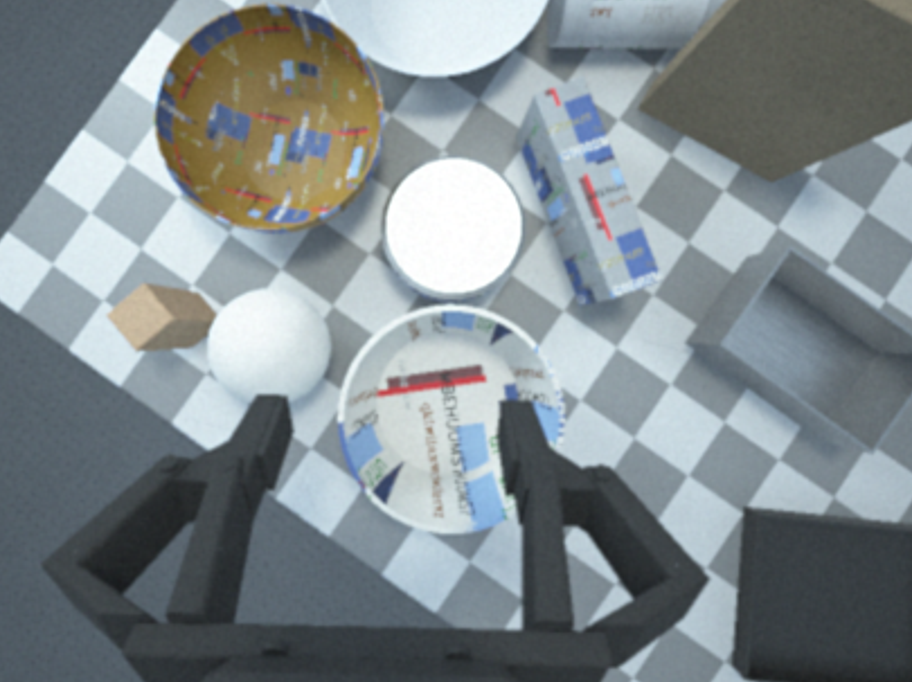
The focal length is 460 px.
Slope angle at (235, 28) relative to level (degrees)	83
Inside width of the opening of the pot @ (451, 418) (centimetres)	11.2
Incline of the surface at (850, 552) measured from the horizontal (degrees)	0
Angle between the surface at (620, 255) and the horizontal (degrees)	0
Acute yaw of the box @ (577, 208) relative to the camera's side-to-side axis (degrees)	70
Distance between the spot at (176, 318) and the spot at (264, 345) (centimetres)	5.4
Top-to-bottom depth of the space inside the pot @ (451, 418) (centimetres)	5.2
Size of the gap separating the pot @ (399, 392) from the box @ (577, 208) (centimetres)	4.7
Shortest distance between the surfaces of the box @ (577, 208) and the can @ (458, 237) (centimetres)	2.0
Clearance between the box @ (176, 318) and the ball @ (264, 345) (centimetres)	1.2
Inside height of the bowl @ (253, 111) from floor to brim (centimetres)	4.7
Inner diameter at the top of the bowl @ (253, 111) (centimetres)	12.3
